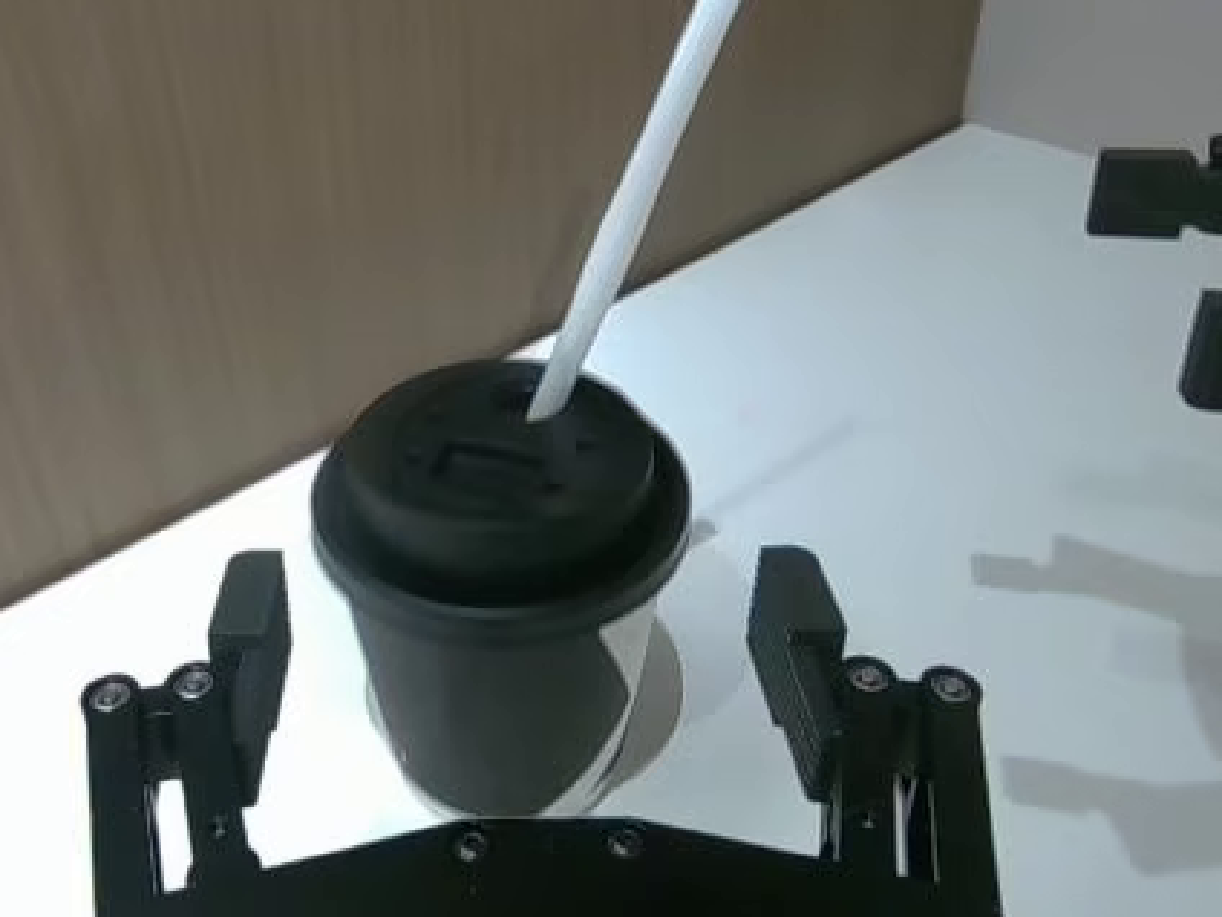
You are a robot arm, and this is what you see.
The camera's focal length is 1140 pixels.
- camera-to-cup distance (centimeters): 24.0
- width of the cup in scene (centimeters): 8.1
